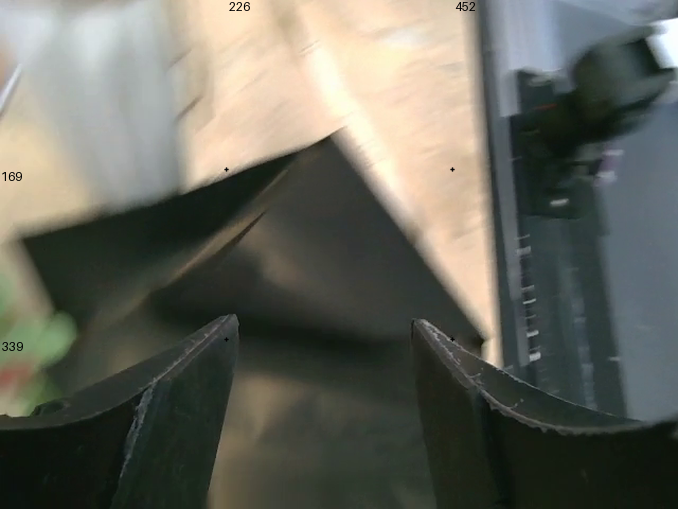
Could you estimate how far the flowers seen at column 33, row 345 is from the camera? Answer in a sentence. The flowers seen at column 33, row 345 sit about 258 mm away.
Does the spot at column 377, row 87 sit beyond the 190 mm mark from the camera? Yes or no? Yes
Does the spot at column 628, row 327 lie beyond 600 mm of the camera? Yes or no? No
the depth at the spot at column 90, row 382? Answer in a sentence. The depth is 295 mm.
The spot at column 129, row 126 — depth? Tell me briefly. About 361 mm from the camera.
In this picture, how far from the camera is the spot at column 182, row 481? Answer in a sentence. That's 96 mm.
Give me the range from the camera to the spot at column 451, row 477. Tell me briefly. 95 mm or so.
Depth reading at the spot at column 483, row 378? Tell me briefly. Close to 91 mm.
